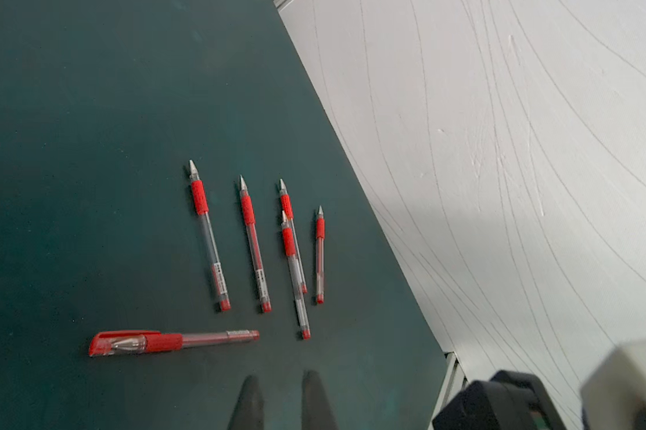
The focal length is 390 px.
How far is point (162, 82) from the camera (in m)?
0.402
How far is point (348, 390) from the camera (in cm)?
41.4
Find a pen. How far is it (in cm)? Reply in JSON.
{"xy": [195, 177], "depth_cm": 36.8}
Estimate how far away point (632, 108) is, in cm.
53.7
